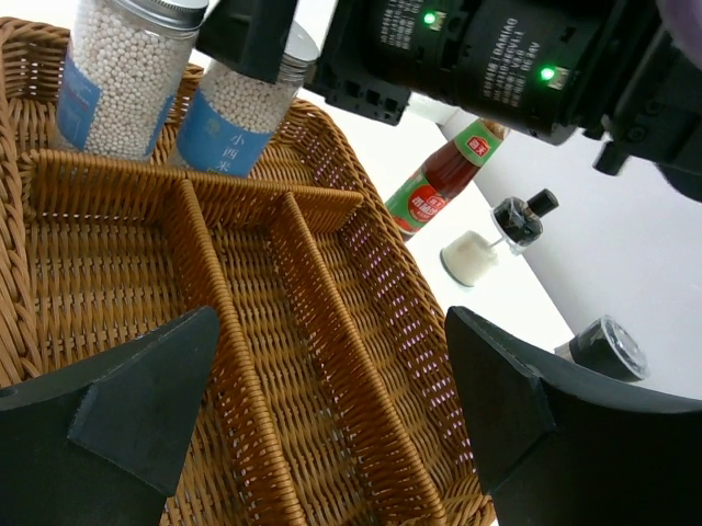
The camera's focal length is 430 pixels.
- Are the gripper fingertips closer than 0.089 meters to the wicker tray at [330, 424]?
a: No b: Yes
- a
- Where's the black lid at [544, 202] relative to the claw, left or right?
a: right b: left
- a
- In which lateral direction, left or right, does the silver-lidded jar at [129, 48] sit relative to the gripper?
a: right b: left
- b
- Should the jaws be shifted right to match up with the sauce bottle at [452, 167]?
a: Yes b: No
- a
- Please estimate how far the silver-lidded jar at [129, 48] lies ahead of the gripper tips along its pointing axis.
a: 0.32 meters b: 0.14 meters c: 0.07 meters
- b
